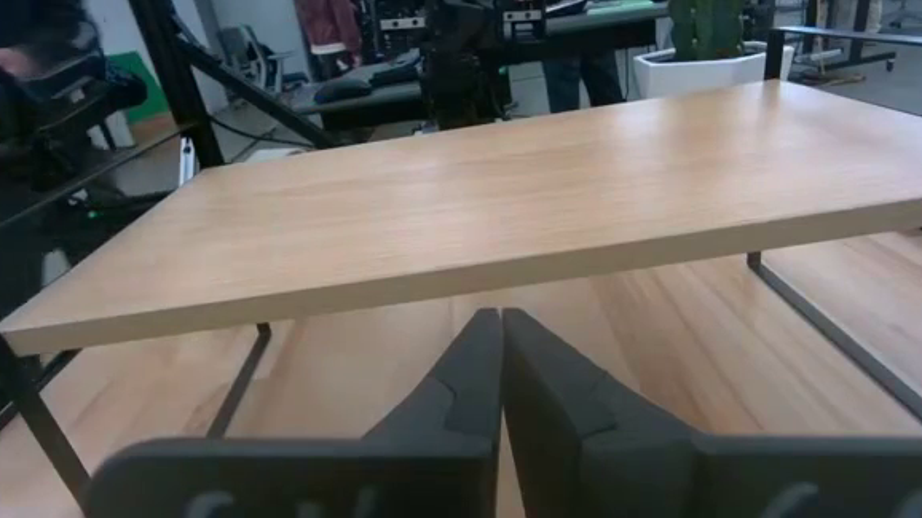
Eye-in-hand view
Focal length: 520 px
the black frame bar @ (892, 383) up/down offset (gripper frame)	115 mm down
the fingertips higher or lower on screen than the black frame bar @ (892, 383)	Higher
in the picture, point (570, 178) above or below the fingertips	Above
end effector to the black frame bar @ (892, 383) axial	134 mm
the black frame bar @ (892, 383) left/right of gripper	Right
